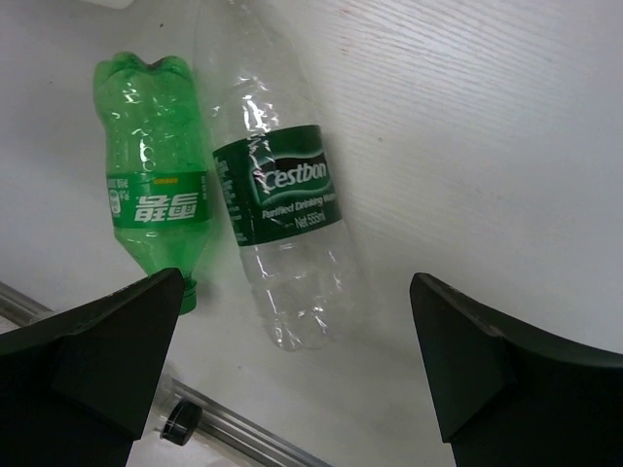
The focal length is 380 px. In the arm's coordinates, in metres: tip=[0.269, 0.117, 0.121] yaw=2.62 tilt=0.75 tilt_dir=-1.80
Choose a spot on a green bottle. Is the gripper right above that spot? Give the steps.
Green bottle: pixel (146, 102)
Spot straight below the gripper: (330, 250)
Gap right in the image ≈ -0.106 m
Gap up in the image ≈ 0.081 m
Image right, in the arm's axes = (cos(yaw), sin(yaw)) = (cos(2.62), sin(2.62)) = (-0.867, 0.498)
Image up, in the arm's axes = (-sin(yaw), cos(yaw)) = (-0.498, -0.867)
Move = gap right · image right + gap up · image up = -0.106 · (-0.867, 0.498) + 0.081 · (-0.498, -0.867) = (0.052, -0.123) m
Goal = tip + move = (0.269, 0.117) + (0.052, -0.123) = (0.321, -0.006) m
Length of the move = √(0.052² + (-0.123)²) = 0.134 m
Lined up (within 0.02 m)? 0.134 ≥ 0.02, so no
